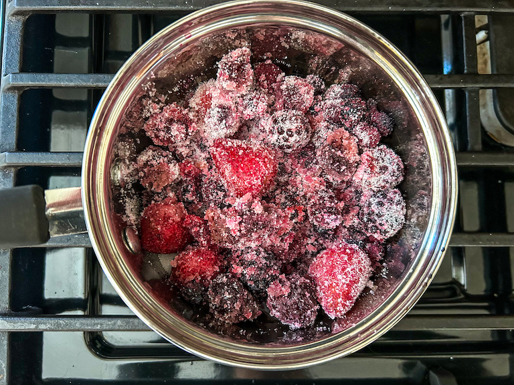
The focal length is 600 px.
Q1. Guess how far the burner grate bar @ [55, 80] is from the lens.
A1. 343 millimetres

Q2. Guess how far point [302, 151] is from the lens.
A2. 351 millimetres

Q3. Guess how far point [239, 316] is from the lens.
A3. 338 millimetres

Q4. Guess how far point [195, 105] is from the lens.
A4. 349 millimetres

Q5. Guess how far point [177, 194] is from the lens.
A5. 349 millimetres

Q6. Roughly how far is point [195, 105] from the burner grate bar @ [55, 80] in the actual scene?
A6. 80 millimetres

